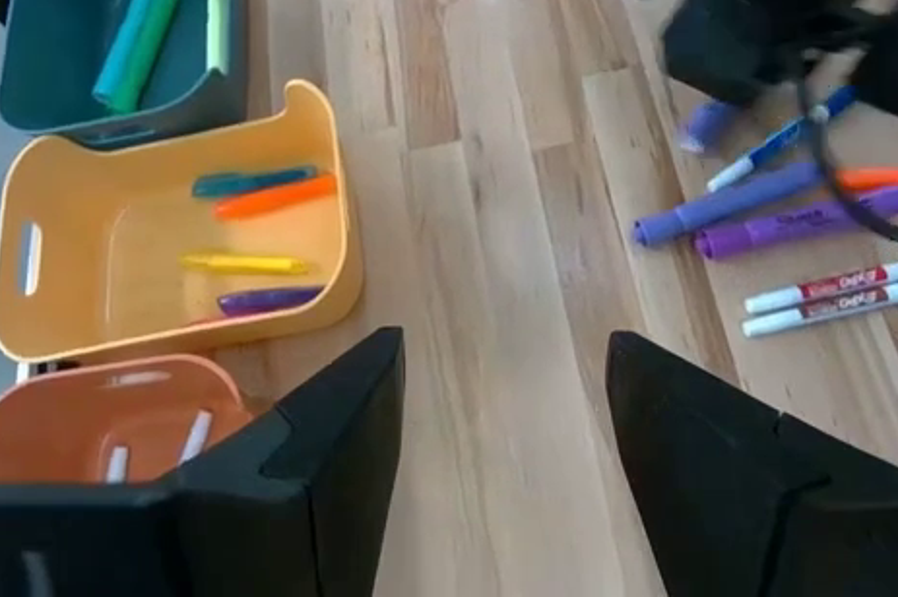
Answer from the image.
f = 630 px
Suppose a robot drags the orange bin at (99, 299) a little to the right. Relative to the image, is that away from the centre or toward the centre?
toward the centre

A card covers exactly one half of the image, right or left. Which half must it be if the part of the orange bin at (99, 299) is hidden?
left

